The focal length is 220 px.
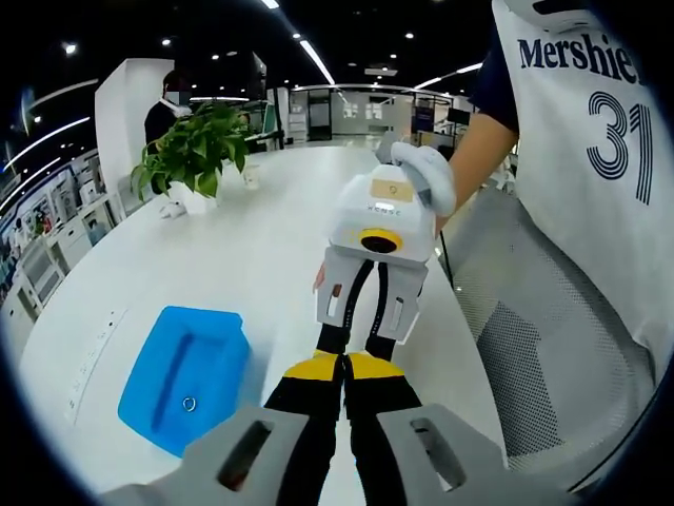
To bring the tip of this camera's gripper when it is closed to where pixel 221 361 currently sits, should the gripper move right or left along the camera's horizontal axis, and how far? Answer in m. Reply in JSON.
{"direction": "left", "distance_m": 0.115}

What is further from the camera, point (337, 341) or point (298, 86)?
point (298, 86)

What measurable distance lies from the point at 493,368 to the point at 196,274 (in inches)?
19.77

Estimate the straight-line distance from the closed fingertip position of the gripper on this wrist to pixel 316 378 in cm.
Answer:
3.4

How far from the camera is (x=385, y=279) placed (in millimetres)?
176

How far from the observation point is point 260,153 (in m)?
1.58

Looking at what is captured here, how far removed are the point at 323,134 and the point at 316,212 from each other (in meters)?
6.50

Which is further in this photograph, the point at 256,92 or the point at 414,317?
the point at 256,92

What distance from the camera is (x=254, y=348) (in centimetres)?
23.8

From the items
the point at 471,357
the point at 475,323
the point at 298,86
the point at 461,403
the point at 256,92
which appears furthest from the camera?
the point at 298,86

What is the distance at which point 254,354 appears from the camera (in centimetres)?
23.1

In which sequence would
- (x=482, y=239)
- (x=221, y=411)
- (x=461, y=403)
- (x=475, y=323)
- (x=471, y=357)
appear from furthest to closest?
(x=482, y=239) → (x=475, y=323) → (x=471, y=357) → (x=461, y=403) → (x=221, y=411)

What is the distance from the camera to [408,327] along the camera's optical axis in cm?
16.2

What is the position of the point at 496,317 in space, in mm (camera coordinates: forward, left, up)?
(249, -219, -89)

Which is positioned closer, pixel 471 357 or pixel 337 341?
pixel 337 341

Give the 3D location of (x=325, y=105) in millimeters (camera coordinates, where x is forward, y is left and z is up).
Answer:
(5533, 457, 4411)

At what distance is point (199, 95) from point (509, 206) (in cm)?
657.0

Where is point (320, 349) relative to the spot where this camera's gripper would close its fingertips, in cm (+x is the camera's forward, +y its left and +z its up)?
(5.1, 2.0, -1.7)

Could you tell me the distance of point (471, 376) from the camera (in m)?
0.19

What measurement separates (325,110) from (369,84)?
4.978 feet

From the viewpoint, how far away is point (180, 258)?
0.39 meters

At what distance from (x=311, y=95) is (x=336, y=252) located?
23.206ft

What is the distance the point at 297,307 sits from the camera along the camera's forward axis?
297mm

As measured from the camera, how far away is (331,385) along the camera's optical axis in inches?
3.20

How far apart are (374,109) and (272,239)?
6644 mm

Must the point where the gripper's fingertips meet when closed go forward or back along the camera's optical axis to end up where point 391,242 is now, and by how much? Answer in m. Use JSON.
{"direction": "forward", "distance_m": 0.019}

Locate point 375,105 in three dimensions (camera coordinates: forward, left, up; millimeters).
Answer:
(5404, -994, 4345)
